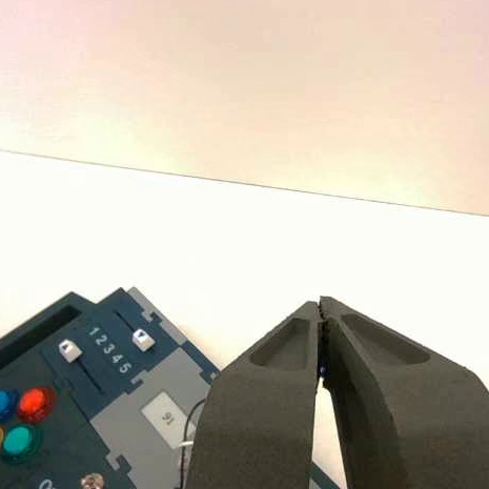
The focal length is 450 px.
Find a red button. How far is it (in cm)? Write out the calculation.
Pixel: (38, 400)
Opposite edges: (18, 405), (53, 405)
Apparent size = 53 − 18 = 35 px
Physical size ≈ 3.0 cm
Distance from the camera = focal length × physical size ÷ apparent size = 450 × 3.0 ÷ 35 = 38.6 cm
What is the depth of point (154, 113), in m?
0.68
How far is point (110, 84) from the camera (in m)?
0.67
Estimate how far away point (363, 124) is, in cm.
59.9
